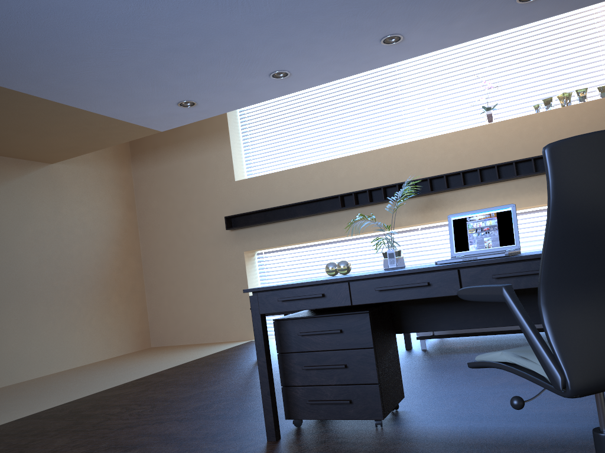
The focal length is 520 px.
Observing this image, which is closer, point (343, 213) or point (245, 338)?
point (343, 213)

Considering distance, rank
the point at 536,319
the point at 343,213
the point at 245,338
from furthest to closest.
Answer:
the point at 245,338 → the point at 343,213 → the point at 536,319

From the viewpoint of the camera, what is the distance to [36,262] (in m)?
7.32

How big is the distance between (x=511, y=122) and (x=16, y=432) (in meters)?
6.25

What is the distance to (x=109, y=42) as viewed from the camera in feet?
14.1

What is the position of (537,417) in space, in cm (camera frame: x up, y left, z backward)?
(-96, -127, -284)

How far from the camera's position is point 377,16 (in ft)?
14.7

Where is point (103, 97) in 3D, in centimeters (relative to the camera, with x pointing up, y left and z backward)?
(149, 208, -547)

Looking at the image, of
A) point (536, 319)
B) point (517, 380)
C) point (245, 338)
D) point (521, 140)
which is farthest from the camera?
point (245, 338)

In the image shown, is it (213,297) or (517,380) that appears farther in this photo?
(213,297)

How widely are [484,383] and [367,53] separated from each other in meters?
3.31

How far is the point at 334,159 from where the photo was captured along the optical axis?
765 centimetres

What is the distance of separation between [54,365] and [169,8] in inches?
216

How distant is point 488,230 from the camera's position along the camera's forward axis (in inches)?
117

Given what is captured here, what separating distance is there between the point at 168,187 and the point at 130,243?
46.1 inches

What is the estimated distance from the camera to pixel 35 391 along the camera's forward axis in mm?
5943

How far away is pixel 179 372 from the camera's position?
234 inches

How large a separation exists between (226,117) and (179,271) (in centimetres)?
268

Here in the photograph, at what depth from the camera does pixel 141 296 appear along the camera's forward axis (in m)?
9.06

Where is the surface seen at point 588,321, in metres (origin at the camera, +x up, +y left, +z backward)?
(-0.22, -0.77, -1.41)

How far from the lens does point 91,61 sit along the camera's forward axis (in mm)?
4607

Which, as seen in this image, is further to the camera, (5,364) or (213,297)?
(213,297)

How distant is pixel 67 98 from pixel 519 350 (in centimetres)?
513
